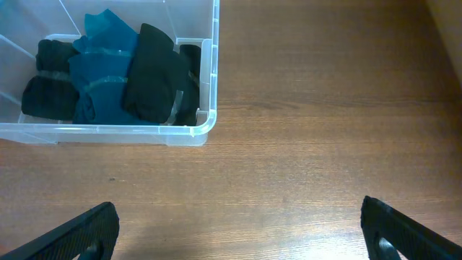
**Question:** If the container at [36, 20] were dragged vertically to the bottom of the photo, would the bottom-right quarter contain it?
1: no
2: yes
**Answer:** 1

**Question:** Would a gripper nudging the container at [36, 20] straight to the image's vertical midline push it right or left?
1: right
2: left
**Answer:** 1

